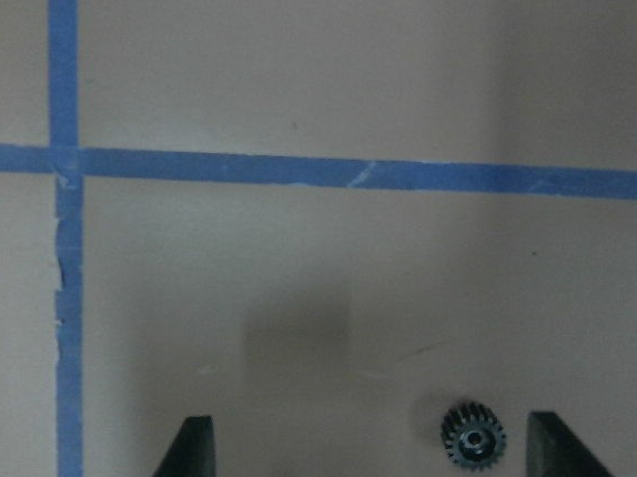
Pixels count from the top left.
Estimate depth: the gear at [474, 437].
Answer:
~18.7 cm
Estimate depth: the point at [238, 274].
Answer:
~18.5 cm
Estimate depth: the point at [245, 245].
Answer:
~18.4 cm
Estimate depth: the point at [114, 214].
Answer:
~18.3 cm
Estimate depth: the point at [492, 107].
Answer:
~17.5 cm
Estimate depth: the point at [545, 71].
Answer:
~17.3 cm
